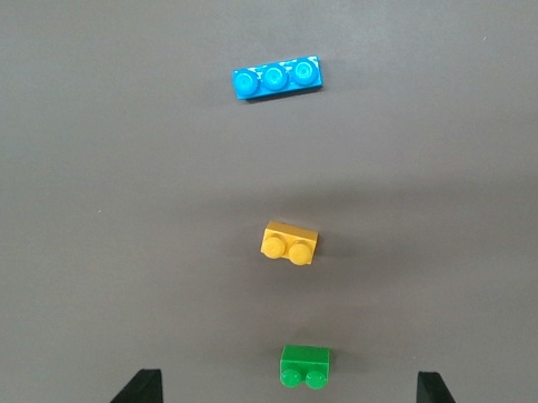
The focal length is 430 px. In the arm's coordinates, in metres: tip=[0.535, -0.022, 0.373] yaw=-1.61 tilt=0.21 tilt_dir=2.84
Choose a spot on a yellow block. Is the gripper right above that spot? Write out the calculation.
Yellow block: pixel (290, 243)
Spot straight below the gripper: (326, 181)
Offset right in the image ≈ -0.042 m
Offset up in the image ≈ -0.067 m
Image right, in the arm's axes = (cos(yaw), sin(yaw)) = (cos(-1.61), sin(-1.61)) = (-0.039, -0.999)
Image up, in the arm's axes = (-sin(yaw), cos(yaw)) = (0.999, -0.039)
Move = offset right * image right + offset up * image up = -0.042 * (-0.039, -0.999) + (-0.067) * (0.999, -0.039) = (-0.065, 0.045) m
Goal = tip + move = (0.535, -0.022) + (-0.065, 0.045) = (0.470, 0.023) m
Distance to move = sqrt((-0.065)^2 + 0.045^2) = 0.079 m
Lined up (within 0.02 m)? 0.079 >= 0.02, so no
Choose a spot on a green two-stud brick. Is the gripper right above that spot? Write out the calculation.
Green two-stud brick: pixel (305, 365)
Spot straight below the gripper: (326, 181)
Offset right in the image ≈ -0.031 m
Offset up in the image ≈ -0.234 m
Image right, in the arm's axes = (cos(yaw), sin(yaw)) = (cos(-1.61), sin(-1.61)) = (-0.039, -0.999)
Image up, in the arm's axes = (-sin(yaw), cos(yaw)) = (0.999, -0.039)
Move = offset right * image right + offset up * image up = -0.031 * (-0.039, -0.999) + (-0.234) * (0.999, -0.039) = (-0.233, 0.040) m
Goal = tip + move = (0.535, -0.022) + (-0.233, 0.040) = (0.302, 0.018) m
Distance to move = sqrt((-0.233)^2 + 0.040^2) = 0.236 m
Lined up (within 0.02 m)? 0.236 >= 0.02, so no
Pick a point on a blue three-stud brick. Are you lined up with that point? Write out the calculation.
Blue three-stud brick: pixel (277, 79)
Spot straight below the gripper: (326, 181)
Offset right in the image ≈ -0.049 m
Offset up in the image ≈ 0.118 m
Image right, in the arm's axes = (cos(yaw), sin(yaw)) = (cos(-1.61), sin(-1.61)) = (-0.039, -0.999)
Image up, in the arm's axes = (-sin(yaw), cos(yaw)) = (0.999, -0.039)
Move = offset right * image right + offset up * image up = -0.049 * (-0.039, -0.999) + 0.118 * (0.999, -0.039) = (0.120, 0.044) m
Goal = tip + move = (0.535, -0.022) + (0.120, 0.044) = (0.655, 0.022) m
Distance to move = sqrt(0.120^2 + 0.044^2) = 0.128 m
Lined up (within 0.02 m)? 0.128 >= 0.02, so no
